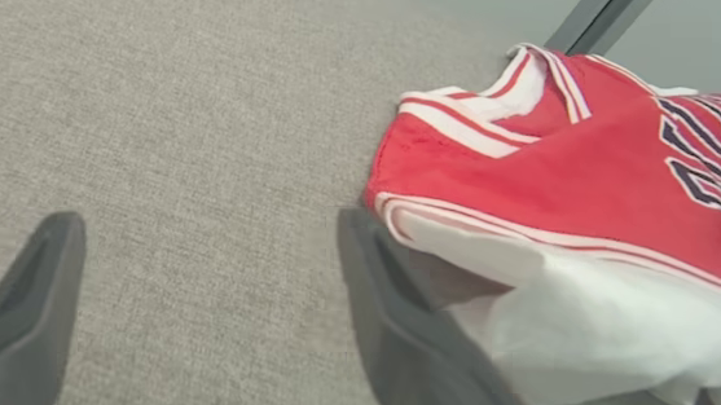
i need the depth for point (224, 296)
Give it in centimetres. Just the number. 17.3
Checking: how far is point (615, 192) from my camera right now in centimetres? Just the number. 26.3
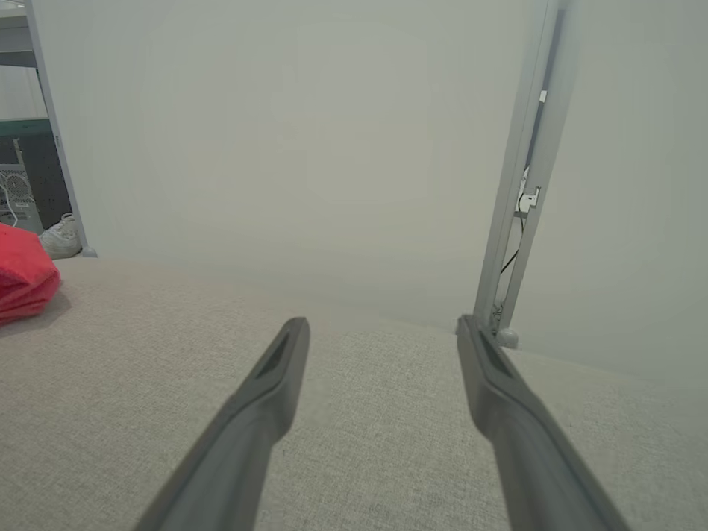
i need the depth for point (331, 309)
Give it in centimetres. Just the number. 45.2
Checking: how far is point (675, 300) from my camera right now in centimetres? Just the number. 53.8
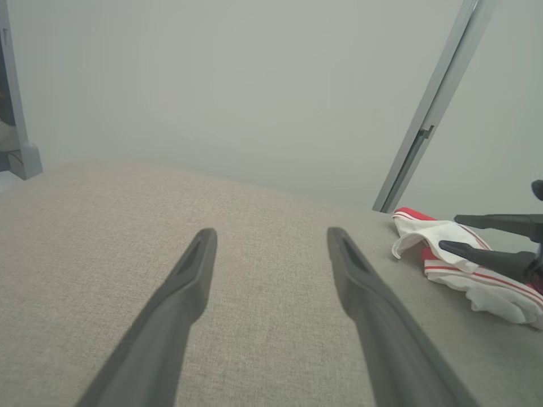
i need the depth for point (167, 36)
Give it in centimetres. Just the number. 62.0
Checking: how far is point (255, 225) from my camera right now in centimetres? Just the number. 35.3
